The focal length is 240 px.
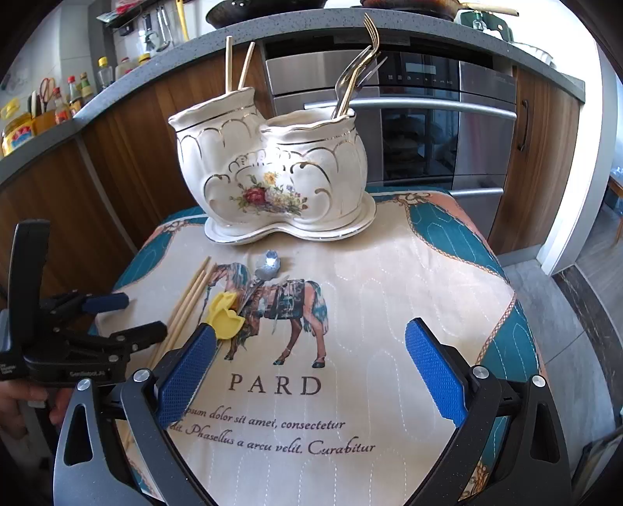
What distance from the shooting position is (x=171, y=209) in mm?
486

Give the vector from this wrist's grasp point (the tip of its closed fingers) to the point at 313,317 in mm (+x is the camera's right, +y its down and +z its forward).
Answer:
(0, 8, 44)

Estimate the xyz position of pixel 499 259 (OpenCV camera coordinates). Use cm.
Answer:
(71.8, 0.8, 71.0)

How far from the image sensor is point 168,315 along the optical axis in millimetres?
192

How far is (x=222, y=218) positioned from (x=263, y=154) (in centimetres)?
7.4

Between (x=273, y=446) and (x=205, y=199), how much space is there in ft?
0.65

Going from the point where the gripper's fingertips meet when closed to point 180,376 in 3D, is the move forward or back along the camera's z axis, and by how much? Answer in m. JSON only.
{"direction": "back", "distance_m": 0.058}

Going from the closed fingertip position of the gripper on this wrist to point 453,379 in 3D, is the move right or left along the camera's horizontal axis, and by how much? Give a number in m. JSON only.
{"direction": "right", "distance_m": 0.047}

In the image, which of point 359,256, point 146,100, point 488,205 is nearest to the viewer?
point 359,256

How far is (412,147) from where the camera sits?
440 millimetres

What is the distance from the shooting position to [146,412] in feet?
0.15

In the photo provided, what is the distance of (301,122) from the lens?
0.20 meters

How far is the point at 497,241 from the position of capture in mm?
642

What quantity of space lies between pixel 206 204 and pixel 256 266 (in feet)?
0.24

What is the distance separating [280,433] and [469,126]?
2.029 feet

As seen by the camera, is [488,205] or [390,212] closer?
[390,212]

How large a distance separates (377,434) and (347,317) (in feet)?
0.28

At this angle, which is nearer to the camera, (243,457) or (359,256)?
(243,457)

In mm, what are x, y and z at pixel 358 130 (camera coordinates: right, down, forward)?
(91, -246, 414)

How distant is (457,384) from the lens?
2.37 inches

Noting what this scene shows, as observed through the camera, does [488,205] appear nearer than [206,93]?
No

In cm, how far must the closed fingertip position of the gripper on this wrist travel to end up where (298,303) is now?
5.8

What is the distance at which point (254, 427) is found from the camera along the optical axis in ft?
0.38

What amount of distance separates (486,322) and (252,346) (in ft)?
0.57

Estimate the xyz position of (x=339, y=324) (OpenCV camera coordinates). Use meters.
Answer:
(0.020, 0.048, 0.164)

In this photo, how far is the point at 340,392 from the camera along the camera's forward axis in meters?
0.13

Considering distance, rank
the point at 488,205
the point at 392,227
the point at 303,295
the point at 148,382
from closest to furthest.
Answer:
the point at 148,382 < the point at 303,295 < the point at 392,227 < the point at 488,205
